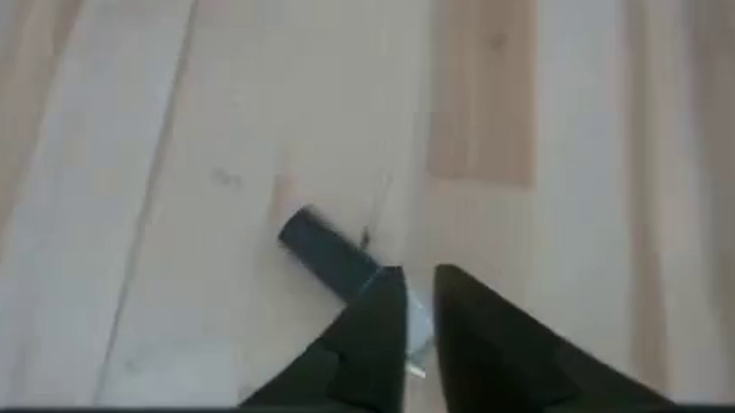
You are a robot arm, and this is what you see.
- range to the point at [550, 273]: 7.5 in
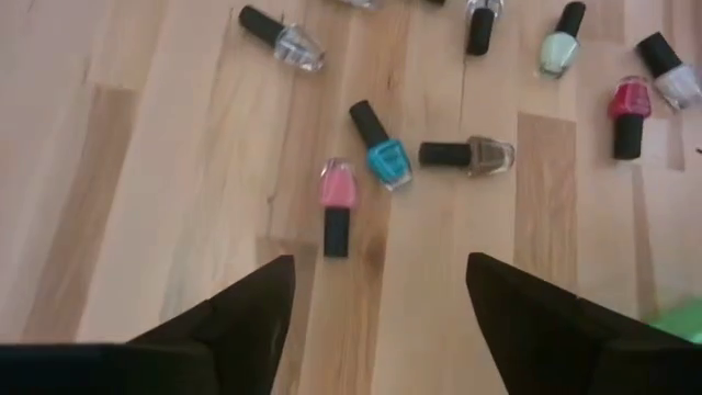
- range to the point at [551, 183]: 10.0 in
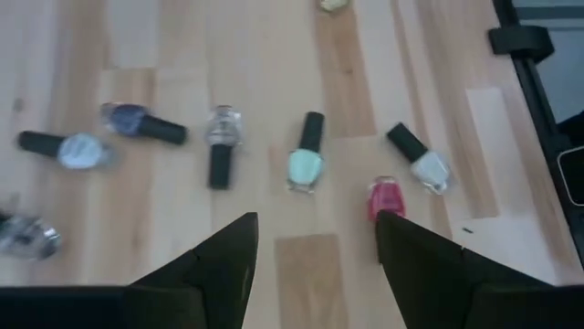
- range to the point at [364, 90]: 9.9 in
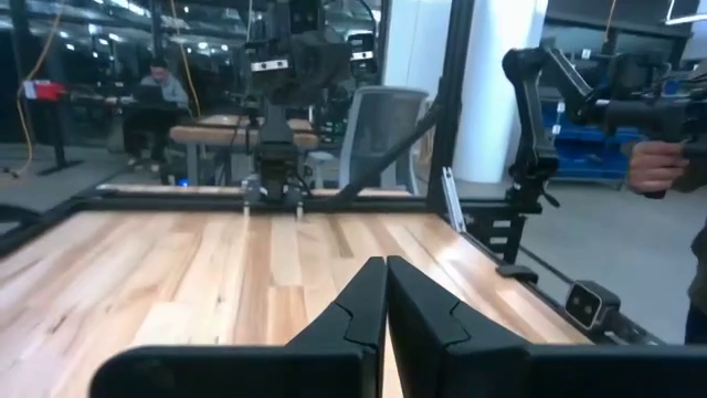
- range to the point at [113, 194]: 29.2 in
